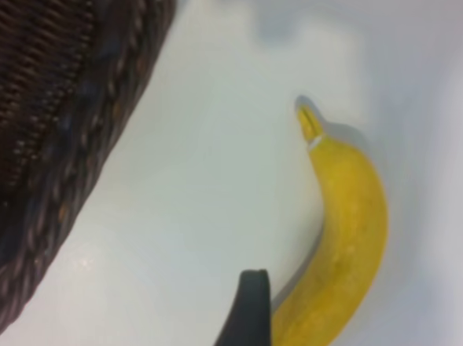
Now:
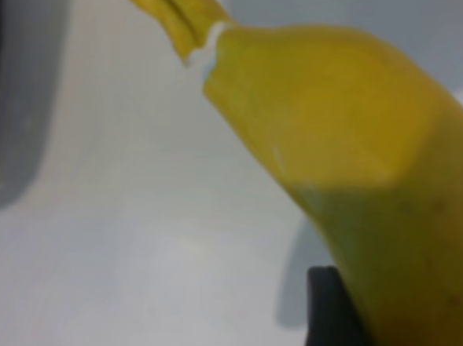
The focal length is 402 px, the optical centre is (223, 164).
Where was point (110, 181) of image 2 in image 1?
[164, 208]
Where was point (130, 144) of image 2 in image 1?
[185, 185]
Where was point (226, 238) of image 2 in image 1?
[233, 262]
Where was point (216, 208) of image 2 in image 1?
[231, 239]
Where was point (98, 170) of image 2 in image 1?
[158, 199]
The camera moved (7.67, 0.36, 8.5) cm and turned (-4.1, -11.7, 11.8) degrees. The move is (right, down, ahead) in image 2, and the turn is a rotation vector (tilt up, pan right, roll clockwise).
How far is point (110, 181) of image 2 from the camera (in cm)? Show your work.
Match in image 1: (164, 208)
Lens distortion: small
Corrected for the turn = (164, 208) rotated by (4.1, 11.7, -11.8) degrees = (253, 182)
Disparity in x = 253 - 110 = 143 px
Pixels from centre = 253 - 223 = 30 px
Depth = (focal length · move right - pixels from centre · move ahead) / disparity = (402 · 7.67 - 30 · 8.5) / 143 = (3083.34 - 255) / 143 = 2828.34 / 143 = 19.8 cm
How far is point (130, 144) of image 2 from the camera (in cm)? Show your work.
Match in image 1: (185, 185)
Lens distortion: small
Corrected for the turn = (185, 185) rotated by (4.1, 11.7, -11.8) degrees = (269, 155)
Disparity in x = 269 - 130 = 139 px
Pixels from centre = 269 - 223 = 46 px
Depth = (focal length · move right - pixels from centre · move ahead) / disparity = (402 · 7.67 - 46 · 8.5) / 139 = (3083.34 - 391) / 139 = 2692.34 / 139 = 19.4 cm
